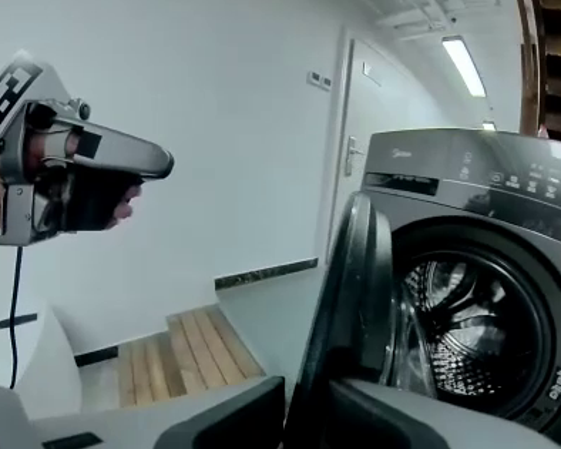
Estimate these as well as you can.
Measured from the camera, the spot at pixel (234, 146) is 129 centimetres away.
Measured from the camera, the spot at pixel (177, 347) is 96 centimetres away.
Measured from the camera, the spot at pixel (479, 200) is 25 centimetres away.
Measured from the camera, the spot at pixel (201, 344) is 99 centimetres away.
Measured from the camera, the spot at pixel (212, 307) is 133 centimetres away.
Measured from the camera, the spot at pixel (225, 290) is 147 centimetres away.
